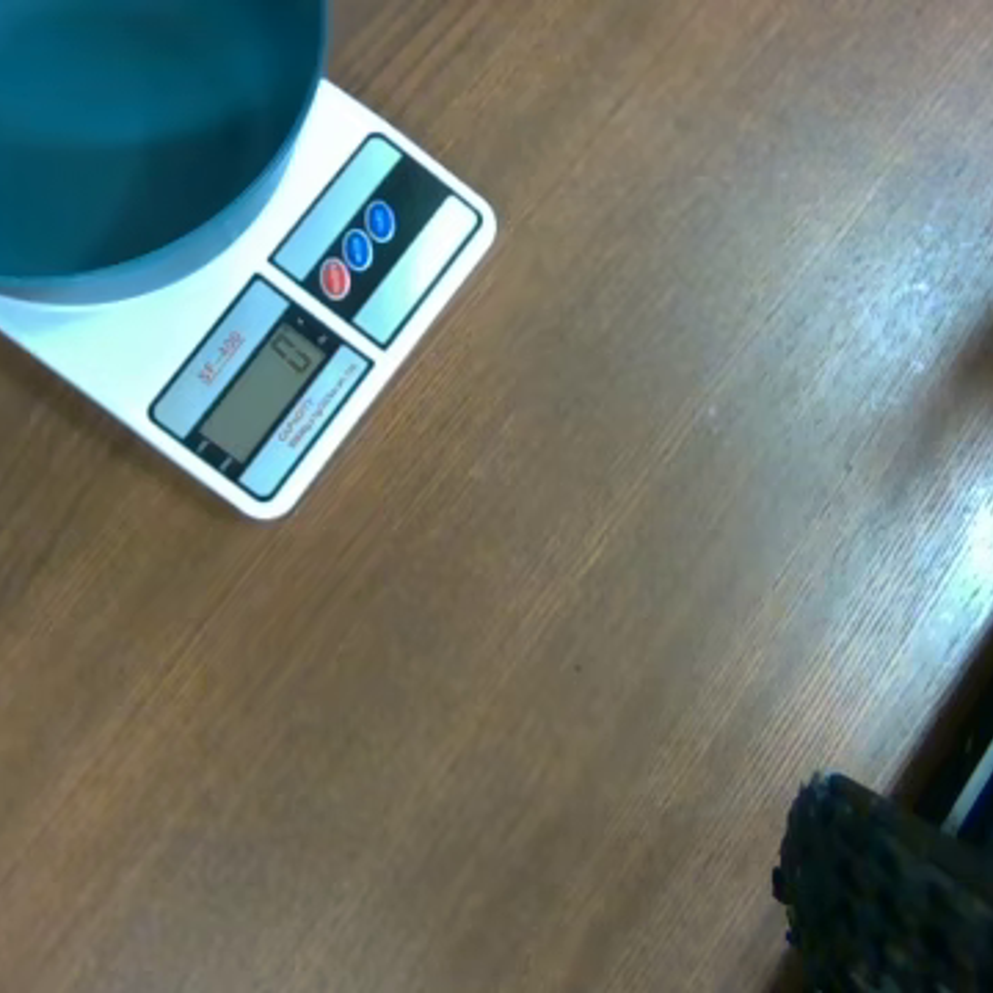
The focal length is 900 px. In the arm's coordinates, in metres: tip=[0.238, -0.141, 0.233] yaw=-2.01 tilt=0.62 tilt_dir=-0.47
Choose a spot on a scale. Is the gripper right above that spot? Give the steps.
Scale: at (238, 362)
Going straight down, the gripper lands at: (368, 694)
Offset right in the image ≈ -0.049 m
Offset up in the image ≈ 0.121 m
Image right, in the arm's axes = (cos(yaw), sin(yaw)) = (cos(-2.01), sin(-2.01)) = (-0.425, -0.905)
Image up, in the arm's axes = (-sin(yaw), cos(yaw)) = (0.905, -0.425)
Move = offset right × image right + offset up × image up = -0.049 × (-0.425, -0.905) + 0.121 × (0.905, -0.425) = (0.130, -0.007) m
Target = tip + move = (0.238, -0.141) + (0.130, -0.007) = (0.368, -0.148) m
Length of the move = √(0.130² + (-0.007)²) = 0.130 m
Lined up (within 0.02 m)? 0.130 ≥ 0.02, so no
